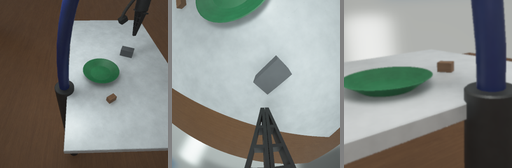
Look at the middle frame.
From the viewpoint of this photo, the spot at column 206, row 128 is 222.5 centimeters away.
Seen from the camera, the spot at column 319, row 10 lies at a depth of 12.8 centimeters.
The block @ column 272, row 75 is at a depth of 18.1 centimeters.
